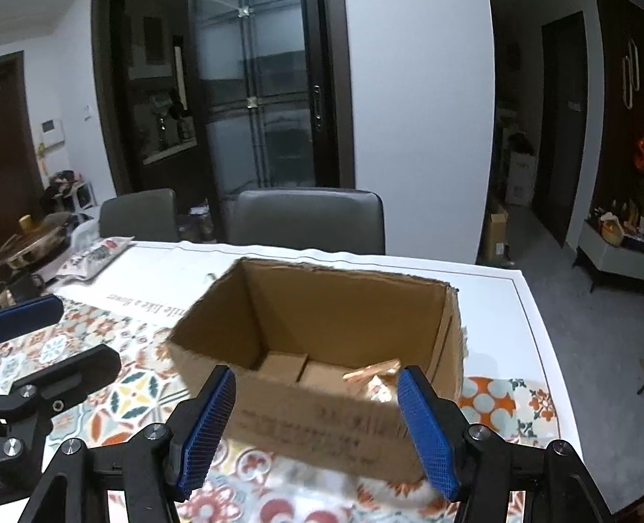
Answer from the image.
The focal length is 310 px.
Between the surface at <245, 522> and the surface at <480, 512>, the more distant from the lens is the surface at <245, 522>.
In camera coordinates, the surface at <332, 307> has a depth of thirty-four centimetres.
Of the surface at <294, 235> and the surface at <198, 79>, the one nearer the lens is the surface at <294, 235>.
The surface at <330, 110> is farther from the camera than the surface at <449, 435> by one hundred twenty-three centimetres.
